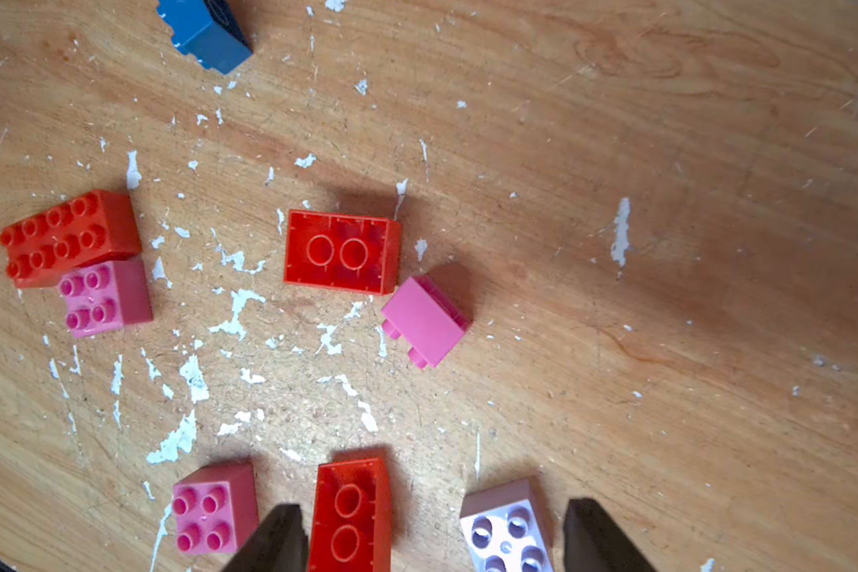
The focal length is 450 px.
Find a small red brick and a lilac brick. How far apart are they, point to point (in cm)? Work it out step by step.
Small red brick: pixel (351, 524), depth: about 20.4 cm
Lilac brick: pixel (507, 534), depth: about 18.9 cm
Difference in the image plane: about 6.8 cm
Depth difference = 20.4 - 18.9 = 1.5 cm
Straight-line distance = sqrt(difference in the image plane^2 + depth difference^2) = sqrt(6.8^2 + 1.5^2) = 7.0 cm
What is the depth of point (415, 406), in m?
0.218
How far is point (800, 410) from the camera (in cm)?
18.7
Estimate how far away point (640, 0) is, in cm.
19.9
